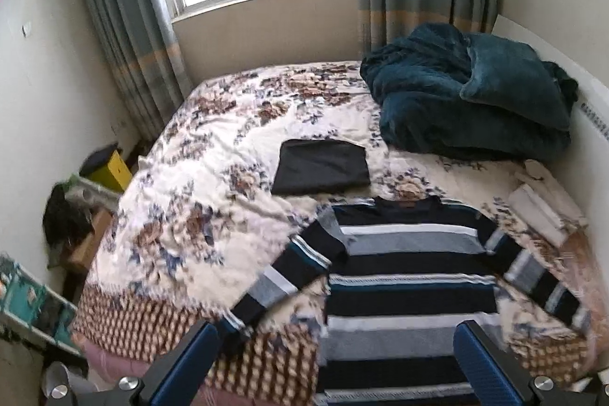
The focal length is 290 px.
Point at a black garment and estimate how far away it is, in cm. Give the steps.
Position in the image: (312, 166)
Edges: (278, 167), (366, 165)
Size in pixels = sqrt((366 - 278)**2 + (167 - 165)**2) = 88 px
Real size ~ 18.2 cm
Depth = focal length * real size / size in pixels = 290 * 18.2 / 88 = 60.0 cm
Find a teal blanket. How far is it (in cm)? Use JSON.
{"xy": [454, 94], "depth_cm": 47.8}
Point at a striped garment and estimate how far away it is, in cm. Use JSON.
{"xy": [395, 330], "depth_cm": 39.4}
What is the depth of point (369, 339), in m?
0.388
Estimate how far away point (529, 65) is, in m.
0.396
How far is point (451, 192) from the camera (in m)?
0.538
